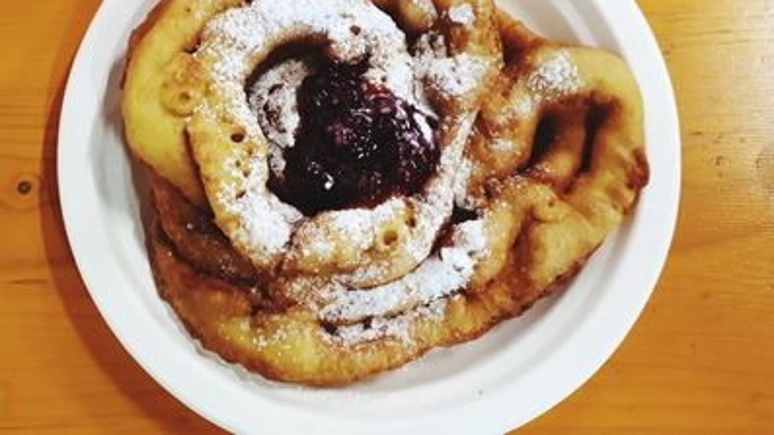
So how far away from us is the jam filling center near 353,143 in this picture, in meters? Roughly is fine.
Estimated at 0.58 meters.
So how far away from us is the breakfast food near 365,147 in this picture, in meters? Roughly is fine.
Estimated at 0.58 meters.
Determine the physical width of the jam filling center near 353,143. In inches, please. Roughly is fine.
It's about 2 inches across.
